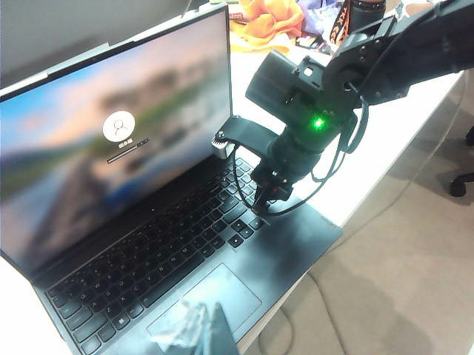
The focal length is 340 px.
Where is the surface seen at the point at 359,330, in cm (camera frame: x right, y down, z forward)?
(38.4, 50.3, 111.8)

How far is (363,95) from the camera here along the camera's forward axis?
306mm

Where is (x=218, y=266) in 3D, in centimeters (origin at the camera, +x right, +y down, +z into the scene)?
(-3.3, 11.9, 45.2)

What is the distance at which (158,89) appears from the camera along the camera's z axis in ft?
1.35

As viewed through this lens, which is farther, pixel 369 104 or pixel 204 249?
pixel 204 249

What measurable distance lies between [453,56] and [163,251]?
15.53 inches

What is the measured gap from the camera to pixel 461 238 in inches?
53.00

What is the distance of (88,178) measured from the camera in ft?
1.34

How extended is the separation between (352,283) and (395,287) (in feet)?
0.50

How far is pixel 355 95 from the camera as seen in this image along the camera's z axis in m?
0.31

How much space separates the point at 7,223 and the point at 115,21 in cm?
58.5

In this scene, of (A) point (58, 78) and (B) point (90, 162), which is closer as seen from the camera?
(A) point (58, 78)

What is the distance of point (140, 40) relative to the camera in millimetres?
360

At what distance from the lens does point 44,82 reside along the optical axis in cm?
31.5

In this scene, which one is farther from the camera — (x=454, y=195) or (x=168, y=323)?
(x=454, y=195)

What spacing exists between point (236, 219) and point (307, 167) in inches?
5.83

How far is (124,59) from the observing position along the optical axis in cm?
35.8
